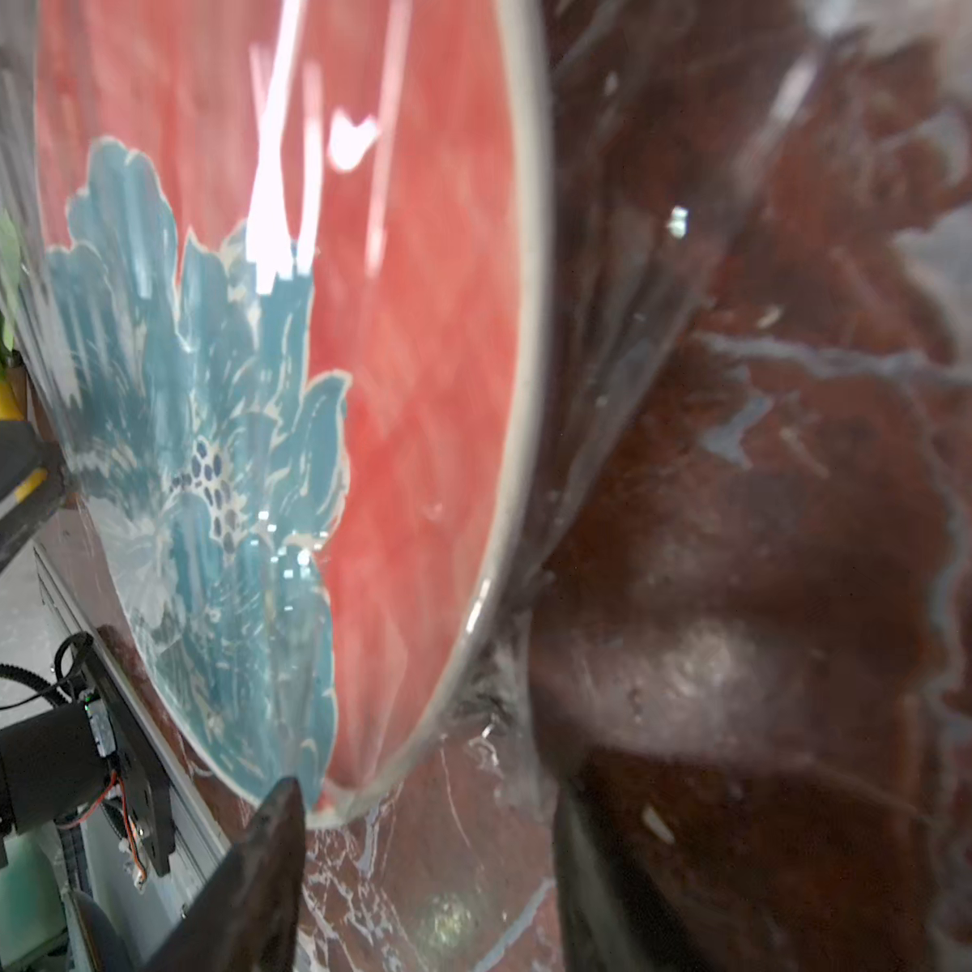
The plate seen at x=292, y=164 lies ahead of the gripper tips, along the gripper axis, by 4.9 cm.
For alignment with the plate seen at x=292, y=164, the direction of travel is left.
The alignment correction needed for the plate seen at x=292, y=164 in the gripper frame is 2.4 cm to the left and 9.3 cm up.
